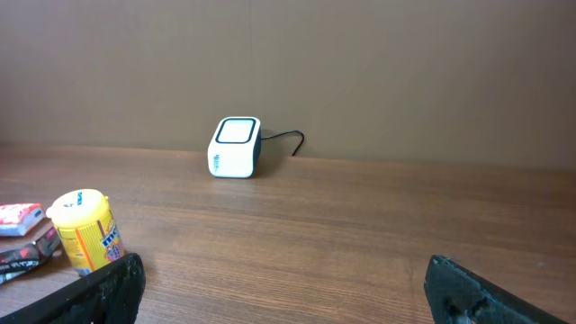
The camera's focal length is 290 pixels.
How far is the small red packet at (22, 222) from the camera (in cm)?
44.4
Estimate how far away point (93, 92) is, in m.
0.713
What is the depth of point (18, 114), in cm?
78.9
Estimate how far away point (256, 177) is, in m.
0.571
